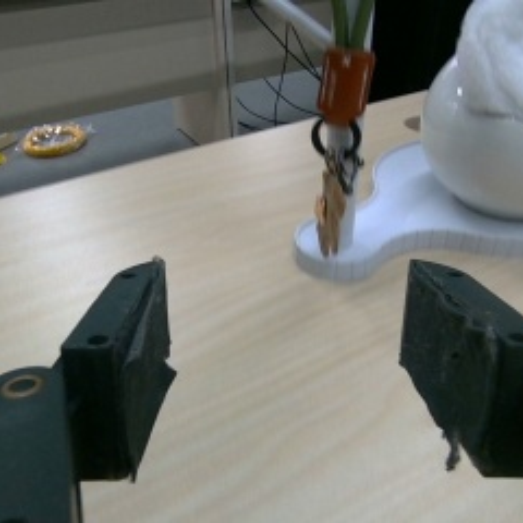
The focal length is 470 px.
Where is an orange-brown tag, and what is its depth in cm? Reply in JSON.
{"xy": [345, 81], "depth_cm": 23.6}
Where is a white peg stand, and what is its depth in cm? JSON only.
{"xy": [412, 219], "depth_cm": 32.7}
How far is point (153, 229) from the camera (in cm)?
35.3
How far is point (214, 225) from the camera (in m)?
0.356
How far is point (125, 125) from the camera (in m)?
2.269
